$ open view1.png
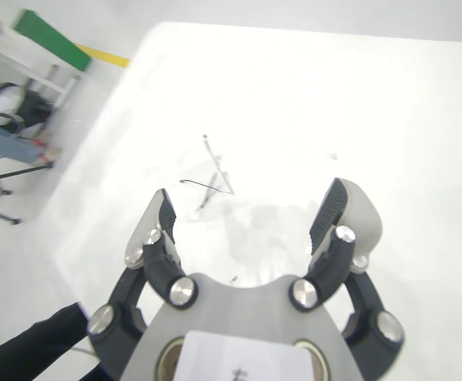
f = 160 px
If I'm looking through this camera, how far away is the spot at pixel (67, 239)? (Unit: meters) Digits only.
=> 0.33
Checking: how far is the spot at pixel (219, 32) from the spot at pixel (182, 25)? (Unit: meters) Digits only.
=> 0.11
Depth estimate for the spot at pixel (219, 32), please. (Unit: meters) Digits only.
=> 0.33
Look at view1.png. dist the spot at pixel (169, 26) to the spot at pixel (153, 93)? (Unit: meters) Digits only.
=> 0.18
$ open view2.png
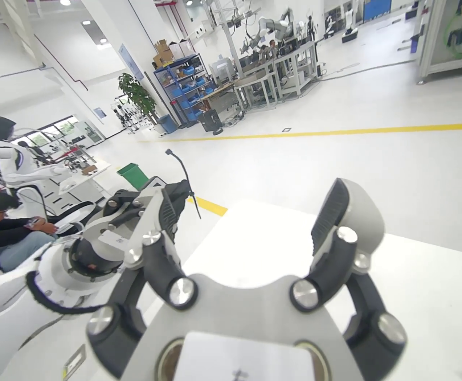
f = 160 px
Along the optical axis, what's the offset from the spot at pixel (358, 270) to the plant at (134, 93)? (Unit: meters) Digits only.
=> 4.68
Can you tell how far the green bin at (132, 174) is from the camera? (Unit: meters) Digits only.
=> 2.38
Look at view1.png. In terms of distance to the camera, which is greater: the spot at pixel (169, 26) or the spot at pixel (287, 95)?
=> spot at pixel (169, 26)
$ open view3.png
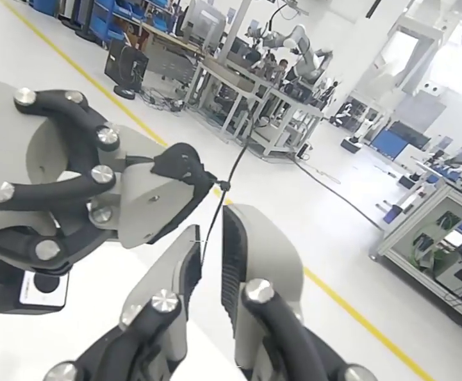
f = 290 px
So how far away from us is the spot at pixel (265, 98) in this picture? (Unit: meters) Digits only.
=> 4.01
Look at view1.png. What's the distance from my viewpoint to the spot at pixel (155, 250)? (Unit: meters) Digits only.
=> 0.08
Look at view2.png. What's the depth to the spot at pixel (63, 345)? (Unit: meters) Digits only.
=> 1.32
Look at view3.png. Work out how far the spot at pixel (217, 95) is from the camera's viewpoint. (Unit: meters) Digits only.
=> 4.56
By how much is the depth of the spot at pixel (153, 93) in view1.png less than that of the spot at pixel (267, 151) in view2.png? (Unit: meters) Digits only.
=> 1.80
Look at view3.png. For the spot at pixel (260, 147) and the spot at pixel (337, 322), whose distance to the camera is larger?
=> spot at pixel (260, 147)
